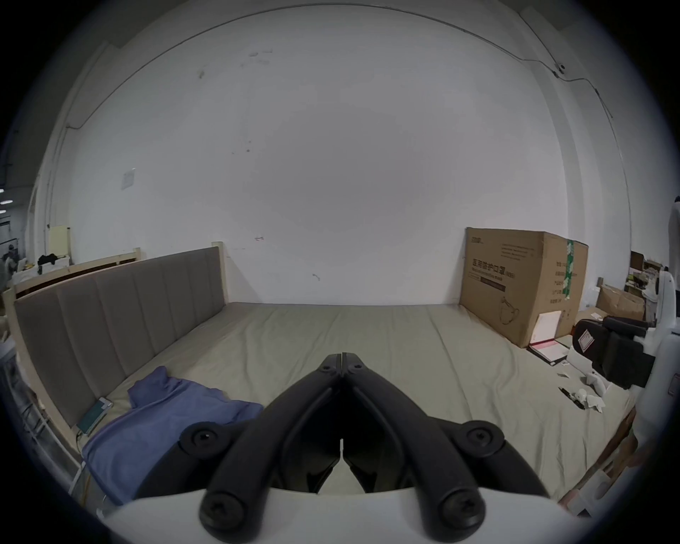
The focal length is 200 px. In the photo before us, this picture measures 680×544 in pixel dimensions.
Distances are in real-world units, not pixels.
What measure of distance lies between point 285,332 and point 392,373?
0.476 m

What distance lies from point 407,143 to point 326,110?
0.521 meters

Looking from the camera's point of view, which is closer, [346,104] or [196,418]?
[196,418]

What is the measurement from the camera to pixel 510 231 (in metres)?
0.714

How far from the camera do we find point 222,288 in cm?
109.2

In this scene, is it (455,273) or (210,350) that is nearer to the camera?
(210,350)

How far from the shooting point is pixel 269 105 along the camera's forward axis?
0.920 m

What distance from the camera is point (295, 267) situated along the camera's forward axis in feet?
3.741

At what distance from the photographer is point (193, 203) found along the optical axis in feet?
3.419

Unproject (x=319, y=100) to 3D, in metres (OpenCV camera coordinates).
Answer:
(-0.127, -1.044, 0.921)

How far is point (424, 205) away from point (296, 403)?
1.213 meters

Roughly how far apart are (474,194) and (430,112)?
0.604 meters

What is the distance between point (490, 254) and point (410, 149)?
0.742 m

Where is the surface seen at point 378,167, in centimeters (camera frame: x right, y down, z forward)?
(21.3, -59.3, 102.5)

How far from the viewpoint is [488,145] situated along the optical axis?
0.949 meters

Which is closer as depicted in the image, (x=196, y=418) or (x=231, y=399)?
(x=196, y=418)

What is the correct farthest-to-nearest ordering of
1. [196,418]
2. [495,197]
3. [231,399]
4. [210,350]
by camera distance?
1. [495,197]
2. [210,350]
3. [231,399]
4. [196,418]

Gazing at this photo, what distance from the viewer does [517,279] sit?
2.207ft

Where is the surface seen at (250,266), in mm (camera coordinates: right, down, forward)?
(-536, -41, 1135)

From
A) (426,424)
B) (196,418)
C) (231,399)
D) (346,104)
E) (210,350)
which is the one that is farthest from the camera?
(346,104)

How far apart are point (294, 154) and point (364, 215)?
1.767 ft

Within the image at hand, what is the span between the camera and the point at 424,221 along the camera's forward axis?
1092 millimetres

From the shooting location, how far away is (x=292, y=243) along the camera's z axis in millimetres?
1113
